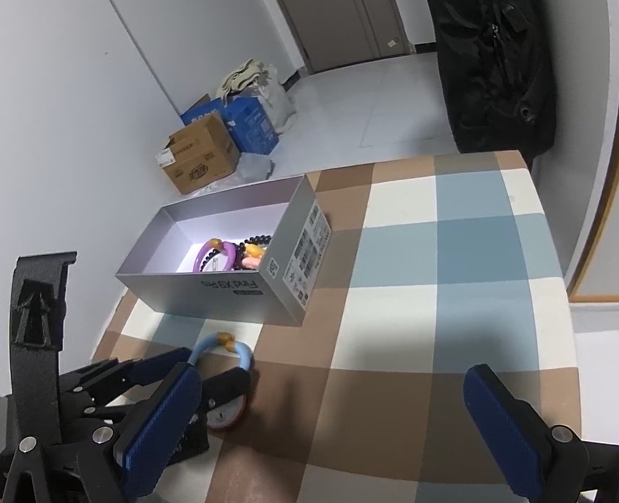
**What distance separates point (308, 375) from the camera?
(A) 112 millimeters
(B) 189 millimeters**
B

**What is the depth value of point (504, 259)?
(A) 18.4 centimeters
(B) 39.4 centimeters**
A

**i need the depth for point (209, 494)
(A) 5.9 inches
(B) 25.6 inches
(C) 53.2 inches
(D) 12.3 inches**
A

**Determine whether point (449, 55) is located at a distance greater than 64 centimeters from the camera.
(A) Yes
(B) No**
B

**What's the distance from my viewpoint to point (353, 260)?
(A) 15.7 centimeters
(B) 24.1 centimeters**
B

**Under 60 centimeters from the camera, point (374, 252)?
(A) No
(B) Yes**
B

